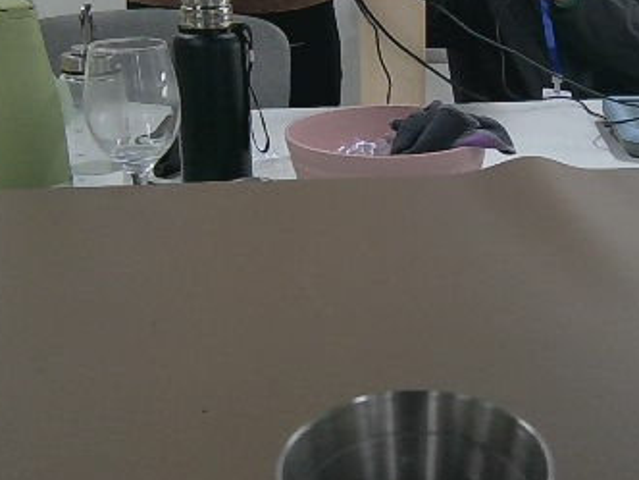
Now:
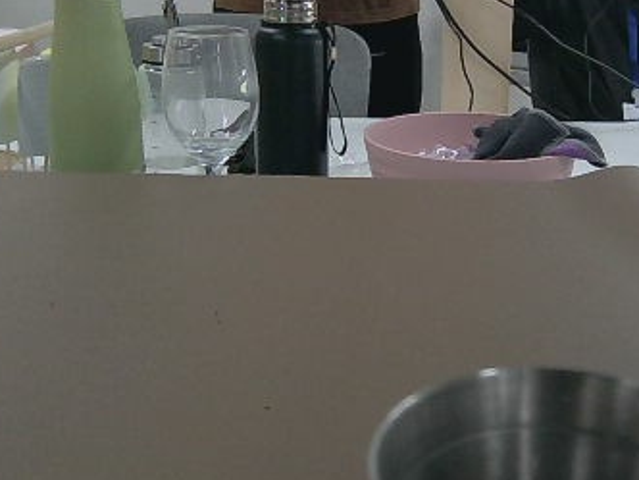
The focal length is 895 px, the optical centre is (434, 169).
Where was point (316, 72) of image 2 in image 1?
[235, 75]
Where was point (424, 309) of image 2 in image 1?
[344, 308]
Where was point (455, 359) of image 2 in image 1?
[371, 356]
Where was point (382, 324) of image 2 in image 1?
[305, 325]
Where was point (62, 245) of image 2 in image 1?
[0, 266]
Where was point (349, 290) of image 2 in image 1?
[275, 294]
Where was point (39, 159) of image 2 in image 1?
out of view
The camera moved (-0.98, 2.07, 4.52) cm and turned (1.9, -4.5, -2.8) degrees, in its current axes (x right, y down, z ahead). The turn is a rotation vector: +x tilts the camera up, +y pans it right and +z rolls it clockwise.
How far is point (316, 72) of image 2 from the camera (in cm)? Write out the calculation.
Match in image 1: (235, 75)
Lens distortion: small
Without the rotation = (235, 75) rotated by (-1.9, 4.5, 2.8) degrees = (312, 98)
Shift in y = 98 - 72 = 26 px
Pixels from centre = 98 - 169 = -71 px
Depth = (focal length · move down - pixels from centre · move ahead) / shift = (895 · 2.07 - (-71) · 4.52) / 26 = (1852.65 - (-320.92)) / 26 = 2173.57 / 26 = 83.6 cm
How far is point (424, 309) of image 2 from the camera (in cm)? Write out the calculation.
Match in image 1: (344, 308)
Lens distortion: small
Without the rotation = (344, 308) rotated by (-1.9, 4.5, 2.8) degrees = (407, 335)
Shift in y = 335 - 309 = 26 px
Pixels from centre = 335 - 169 = 166 px
Depth = (focal length · move down - pixels from centre · move ahead) / shift = (895 · 2.07 - 166 · 4.52) / 26 = (1852.65 - 750.32) / 26 = 1102.33 / 26 = 42.4 cm
